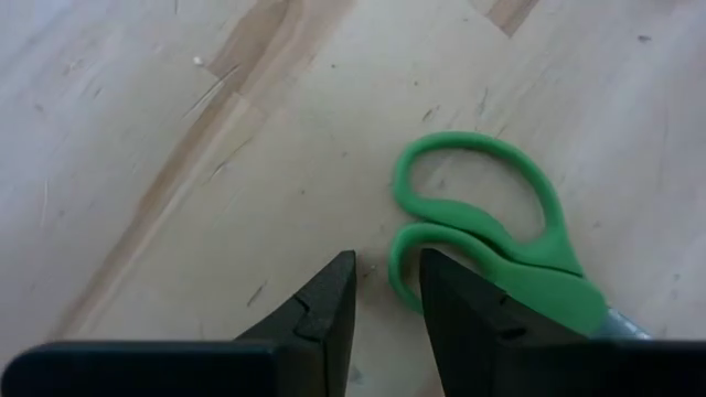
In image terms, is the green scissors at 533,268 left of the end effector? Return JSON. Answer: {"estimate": false}
